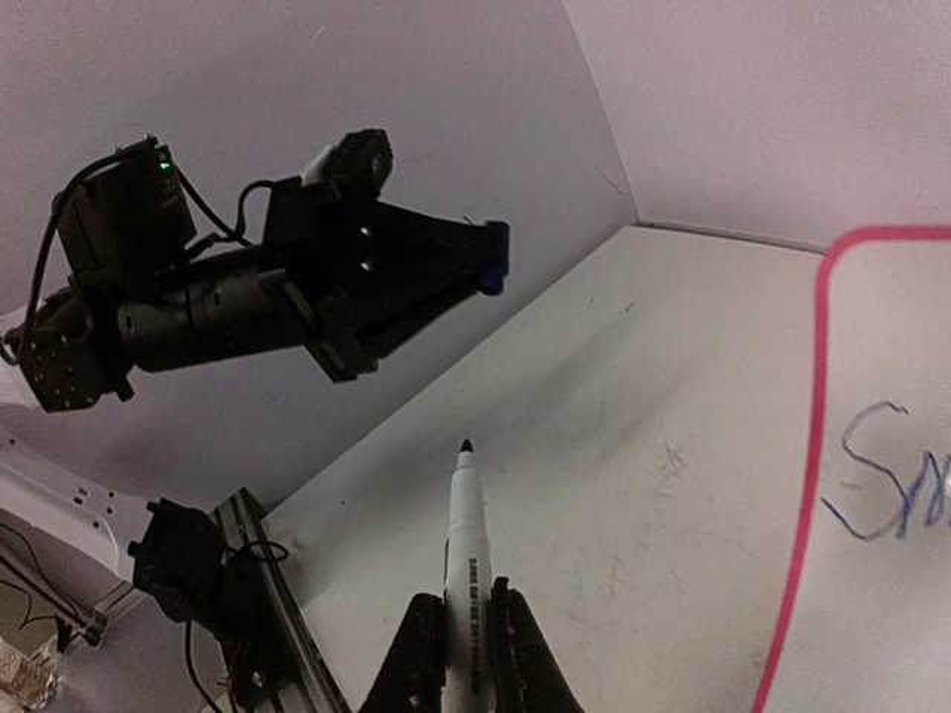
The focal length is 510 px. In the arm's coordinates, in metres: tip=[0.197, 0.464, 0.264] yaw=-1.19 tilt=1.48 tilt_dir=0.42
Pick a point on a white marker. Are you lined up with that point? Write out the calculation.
White marker: at (470, 687)
Where the gripper would land if lowered straight down: (476, 614)
Error right in the image ≈ 0.003 m
Error up in the image ≈ -0.020 m
Image right, in the arm's axes = (cos(yaw), sin(yaw)) = (cos(-1.19), sin(-1.19)) = (0.372, -0.928)
Image up, in the arm's axes = (-sin(yaw), cos(yaw)) = (0.928, 0.372)
Move = error right × image right + error up × image up = 0.003 × (0.372, -0.928) + (-0.020) × (0.928, 0.372) = (-0.017, -0.010) m
Goal = tip + move = (0.197, 0.464) + (-0.017, -0.010) = (0.180, 0.454) m
Distance to move = √((-0.017)² + (-0.010)²) = 0.01972 m
Lined up (within 0.02 m)? 0.01972 < 0.02, so yes
